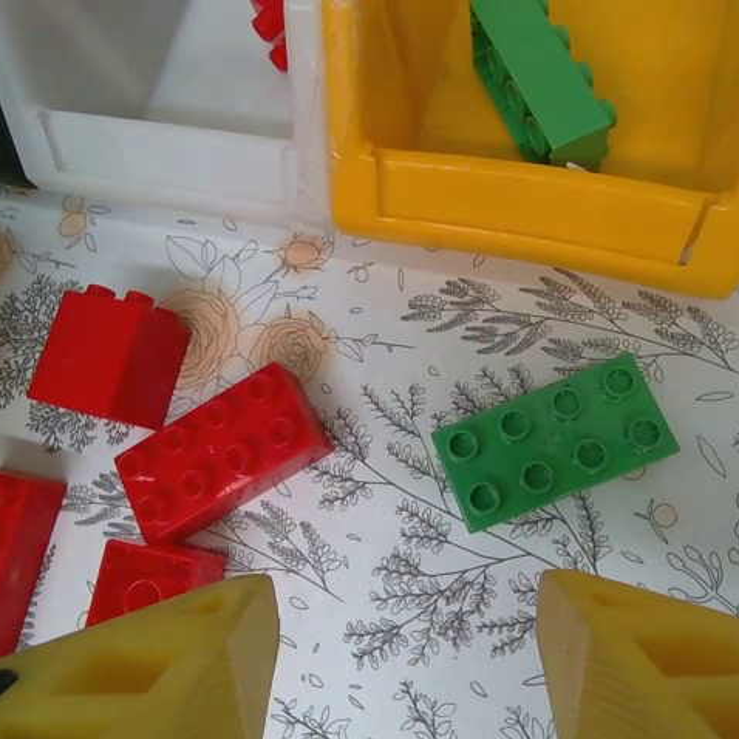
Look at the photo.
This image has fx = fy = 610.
Q1. Should the operator aim the camera further left or right to push the green lego at (569,436) out of the frame sooner?
A1. Left

Q2. Suppose the green lego at (569,436) gets nudged to the left in the picture; would it end up more centred?
A2. Yes

Q3. Which half of the photo would a careless crop have to discard to lose the white container at (143,101), right or left?
A3. Left

